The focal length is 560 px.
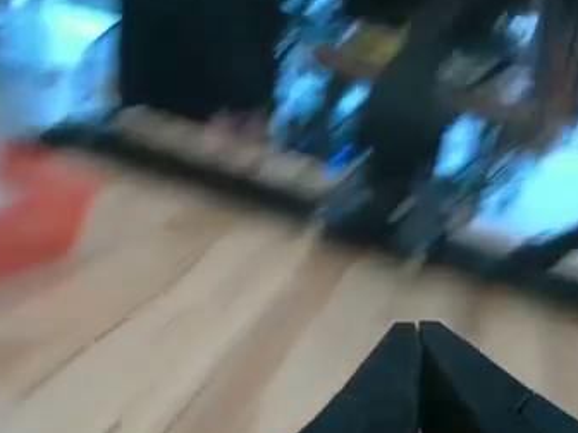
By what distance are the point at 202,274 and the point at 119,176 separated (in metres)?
0.211

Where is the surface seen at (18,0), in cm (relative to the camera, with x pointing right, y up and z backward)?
(-204.1, 164.6, -469.8)

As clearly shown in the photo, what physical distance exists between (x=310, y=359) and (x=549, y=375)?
191mm

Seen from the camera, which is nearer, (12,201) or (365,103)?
(12,201)

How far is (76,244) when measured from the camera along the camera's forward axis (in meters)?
0.480

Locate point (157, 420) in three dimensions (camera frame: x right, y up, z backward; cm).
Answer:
(-7.3, -11.5, -32.0)

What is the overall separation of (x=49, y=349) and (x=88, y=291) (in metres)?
0.068

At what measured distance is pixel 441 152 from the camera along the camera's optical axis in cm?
51.8

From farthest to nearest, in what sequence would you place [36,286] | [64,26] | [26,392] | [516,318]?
1. [64,26]
2. [516,318]
3. [36,286]
4. [26,392]

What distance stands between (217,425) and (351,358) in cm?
11.4

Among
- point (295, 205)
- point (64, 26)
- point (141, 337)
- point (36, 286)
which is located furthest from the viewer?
point (64, 26)

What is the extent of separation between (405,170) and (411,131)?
0.044 metres

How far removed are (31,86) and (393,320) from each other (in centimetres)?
382.6

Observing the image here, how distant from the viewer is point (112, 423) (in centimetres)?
31.4

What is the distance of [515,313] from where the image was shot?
487 millimetres

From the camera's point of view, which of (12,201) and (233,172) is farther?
(233,172)

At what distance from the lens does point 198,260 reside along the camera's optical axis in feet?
1.608

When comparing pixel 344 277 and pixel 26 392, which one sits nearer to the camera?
pixel 26 392

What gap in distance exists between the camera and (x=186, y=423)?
32.0cm

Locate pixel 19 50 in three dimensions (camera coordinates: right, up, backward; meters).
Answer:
(-1.873, 1.166, -4.318)

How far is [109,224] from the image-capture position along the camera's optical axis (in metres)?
0.525

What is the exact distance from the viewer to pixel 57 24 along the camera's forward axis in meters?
4.861

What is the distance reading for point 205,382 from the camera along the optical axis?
353mm
